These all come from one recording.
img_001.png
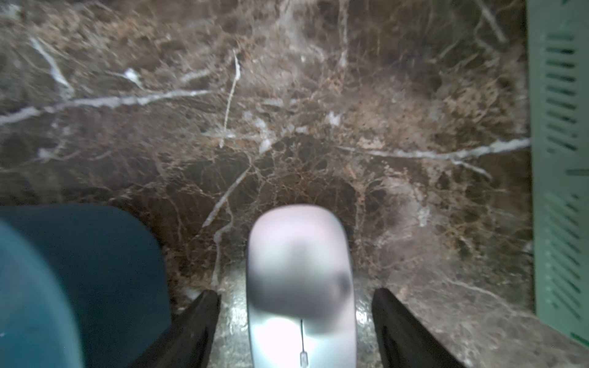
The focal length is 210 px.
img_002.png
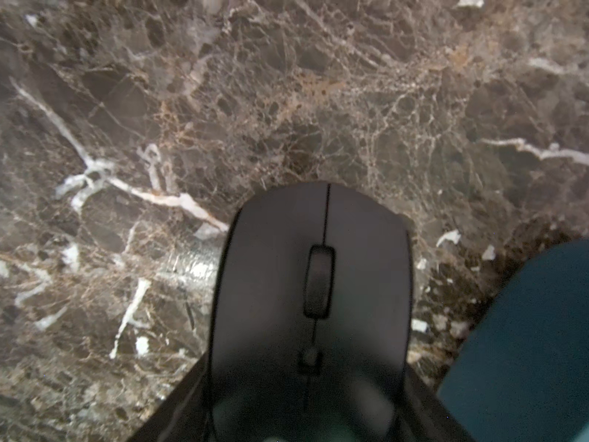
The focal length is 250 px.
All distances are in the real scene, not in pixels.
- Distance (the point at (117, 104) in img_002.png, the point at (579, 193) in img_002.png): 23 cm
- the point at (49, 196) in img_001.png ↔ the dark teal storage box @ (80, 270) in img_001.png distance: 10 cm
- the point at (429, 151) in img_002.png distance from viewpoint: 12 cm
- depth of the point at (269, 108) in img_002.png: 11 cm
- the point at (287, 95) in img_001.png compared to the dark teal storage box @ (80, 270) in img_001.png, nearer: the dark teal storage box @ (80, 270) in img_001.png
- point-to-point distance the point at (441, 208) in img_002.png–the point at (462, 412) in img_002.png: 9 cm
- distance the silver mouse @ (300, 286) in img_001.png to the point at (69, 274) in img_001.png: 9 cm
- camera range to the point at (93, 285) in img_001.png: 7 cm
